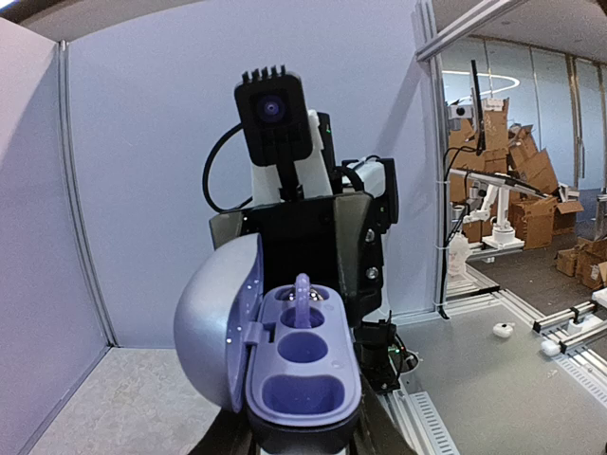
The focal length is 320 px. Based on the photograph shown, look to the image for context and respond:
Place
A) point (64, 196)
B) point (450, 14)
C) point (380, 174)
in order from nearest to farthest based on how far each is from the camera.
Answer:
1. point (380, 174)
2. point (64, 196)
3. point (450, 14)

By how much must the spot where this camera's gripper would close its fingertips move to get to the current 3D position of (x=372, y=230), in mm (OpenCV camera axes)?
(38, -49, 78)

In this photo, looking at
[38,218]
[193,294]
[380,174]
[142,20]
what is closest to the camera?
[193,294]

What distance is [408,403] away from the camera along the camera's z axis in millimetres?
549

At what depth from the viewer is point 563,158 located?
11.926ft

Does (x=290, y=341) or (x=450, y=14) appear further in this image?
(x=450, y=14)

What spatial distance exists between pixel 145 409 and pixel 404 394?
21.87 inches

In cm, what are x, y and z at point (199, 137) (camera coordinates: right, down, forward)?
(-25.6, -21.6, 77.3)

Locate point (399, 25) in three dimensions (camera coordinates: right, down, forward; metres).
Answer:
(0.261, -0.524, 0.718)

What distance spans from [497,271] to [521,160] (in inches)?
64.16

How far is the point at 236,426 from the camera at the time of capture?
0.065 metres

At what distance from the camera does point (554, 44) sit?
10.459ft

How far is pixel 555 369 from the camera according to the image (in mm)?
517

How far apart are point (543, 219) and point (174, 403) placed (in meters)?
4.070

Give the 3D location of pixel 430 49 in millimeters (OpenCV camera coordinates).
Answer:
(315, -422, 667)

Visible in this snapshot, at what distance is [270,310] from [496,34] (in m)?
4.992

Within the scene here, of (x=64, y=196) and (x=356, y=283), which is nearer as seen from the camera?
(x=356, y=283)

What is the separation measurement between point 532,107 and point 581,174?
1.297m

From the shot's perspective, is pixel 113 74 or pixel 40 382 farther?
pixel 113 74

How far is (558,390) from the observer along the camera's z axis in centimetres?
45.6

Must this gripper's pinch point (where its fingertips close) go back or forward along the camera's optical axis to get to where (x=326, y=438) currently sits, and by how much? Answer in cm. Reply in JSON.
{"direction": "back", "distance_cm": 3.2}

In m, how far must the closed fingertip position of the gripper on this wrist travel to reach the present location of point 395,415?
0.561

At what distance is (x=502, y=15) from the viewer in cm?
40.8

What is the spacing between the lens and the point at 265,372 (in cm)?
7.2

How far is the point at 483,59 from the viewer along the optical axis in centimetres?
343.5

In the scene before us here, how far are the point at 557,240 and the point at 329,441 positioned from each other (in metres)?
4.635

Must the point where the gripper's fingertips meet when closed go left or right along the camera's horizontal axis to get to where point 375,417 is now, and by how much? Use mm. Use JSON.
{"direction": "right", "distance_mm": 18}
